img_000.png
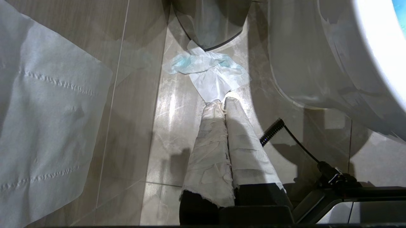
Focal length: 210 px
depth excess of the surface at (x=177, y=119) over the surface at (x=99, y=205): 264 mm
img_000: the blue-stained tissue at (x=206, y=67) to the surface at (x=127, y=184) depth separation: 149 mm
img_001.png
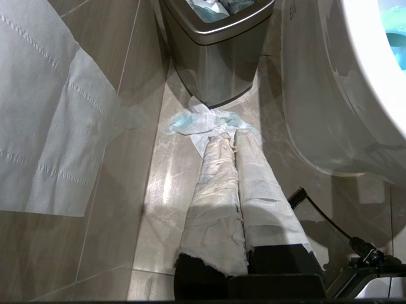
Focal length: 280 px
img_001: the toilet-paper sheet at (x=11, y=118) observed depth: 125 mm
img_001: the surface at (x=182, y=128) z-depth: 728 mm
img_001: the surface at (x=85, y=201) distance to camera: 211 mm
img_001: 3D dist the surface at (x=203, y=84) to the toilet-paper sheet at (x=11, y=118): 529 mm
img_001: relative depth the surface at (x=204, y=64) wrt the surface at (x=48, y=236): 239 mm
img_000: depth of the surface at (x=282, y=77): 605 mm
